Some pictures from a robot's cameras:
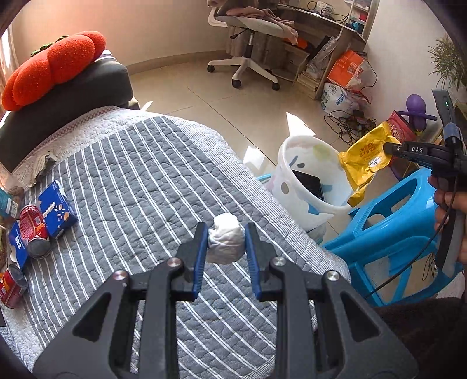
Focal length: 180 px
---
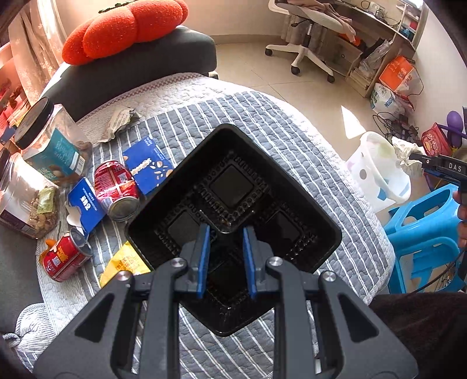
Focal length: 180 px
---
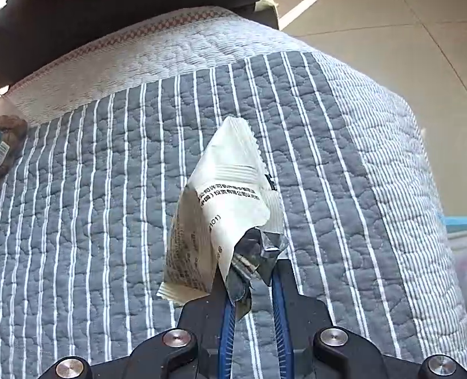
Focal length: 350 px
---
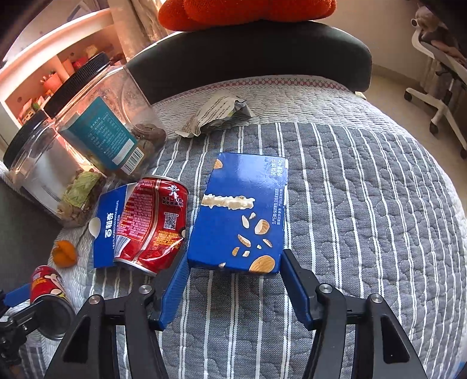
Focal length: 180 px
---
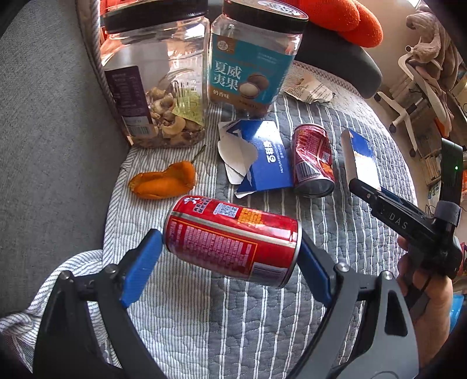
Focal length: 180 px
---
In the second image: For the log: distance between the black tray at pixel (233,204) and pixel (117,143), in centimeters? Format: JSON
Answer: {"result_cm": 28.6}
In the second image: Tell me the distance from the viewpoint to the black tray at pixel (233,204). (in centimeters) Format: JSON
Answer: {"result_cm": 12.4}
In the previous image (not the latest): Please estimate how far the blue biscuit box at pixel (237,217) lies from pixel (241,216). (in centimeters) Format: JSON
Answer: {"result_cm": 0.2}
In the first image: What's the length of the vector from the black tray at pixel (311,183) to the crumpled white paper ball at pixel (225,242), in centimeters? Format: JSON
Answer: {"result_cm": 36.1}
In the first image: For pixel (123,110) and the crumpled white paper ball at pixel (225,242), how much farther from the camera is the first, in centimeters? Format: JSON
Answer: {"result_cm": 27.6}
